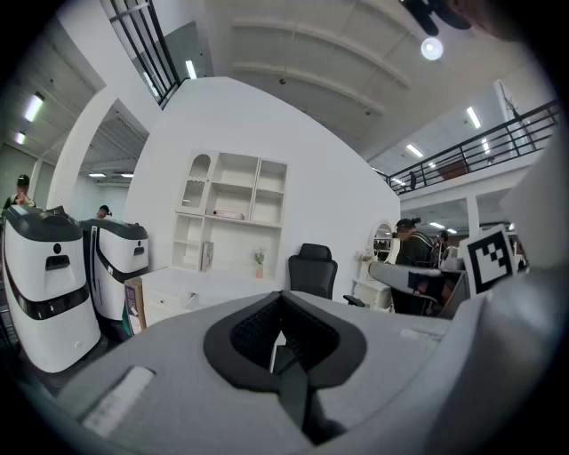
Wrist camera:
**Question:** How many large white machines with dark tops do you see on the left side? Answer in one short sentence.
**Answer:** There are two of them.

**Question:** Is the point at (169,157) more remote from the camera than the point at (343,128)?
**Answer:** No.

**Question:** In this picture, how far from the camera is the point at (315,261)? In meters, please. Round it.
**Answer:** About 1.4 m.

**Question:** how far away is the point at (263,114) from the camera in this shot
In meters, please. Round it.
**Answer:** About 1.6 m.

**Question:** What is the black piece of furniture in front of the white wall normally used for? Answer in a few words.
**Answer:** Sitting on

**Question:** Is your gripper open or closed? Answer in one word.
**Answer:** Closed

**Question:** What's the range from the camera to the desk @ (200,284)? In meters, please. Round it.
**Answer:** About 0.8 m.

